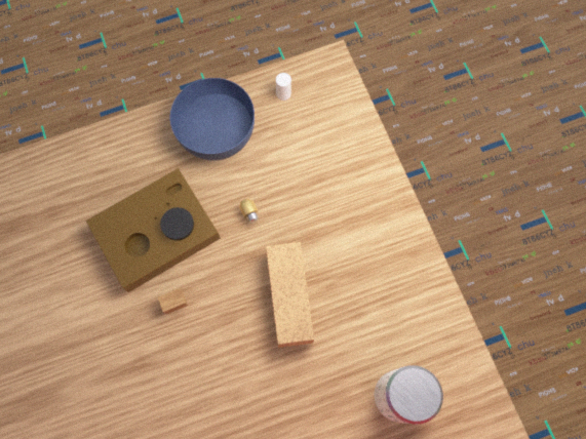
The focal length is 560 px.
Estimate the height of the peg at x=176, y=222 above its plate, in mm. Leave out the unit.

10

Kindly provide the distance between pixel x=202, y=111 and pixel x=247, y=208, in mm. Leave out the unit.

201

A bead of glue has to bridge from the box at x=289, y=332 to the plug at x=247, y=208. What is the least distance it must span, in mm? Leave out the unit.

53

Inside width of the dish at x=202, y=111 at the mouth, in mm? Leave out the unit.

136

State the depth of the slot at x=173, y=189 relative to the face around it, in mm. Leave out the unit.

8

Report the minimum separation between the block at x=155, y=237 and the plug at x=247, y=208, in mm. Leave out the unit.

49

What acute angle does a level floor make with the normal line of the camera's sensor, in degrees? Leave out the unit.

71

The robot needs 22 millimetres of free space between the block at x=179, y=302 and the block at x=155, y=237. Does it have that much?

Yes.

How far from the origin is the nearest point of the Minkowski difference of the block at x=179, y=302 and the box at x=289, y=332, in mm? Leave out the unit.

132

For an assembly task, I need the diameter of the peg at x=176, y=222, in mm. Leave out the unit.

51

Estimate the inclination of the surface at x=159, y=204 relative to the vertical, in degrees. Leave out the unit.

90

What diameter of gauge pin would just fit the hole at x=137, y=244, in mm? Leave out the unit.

40

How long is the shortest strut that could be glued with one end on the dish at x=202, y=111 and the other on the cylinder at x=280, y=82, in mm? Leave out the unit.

51

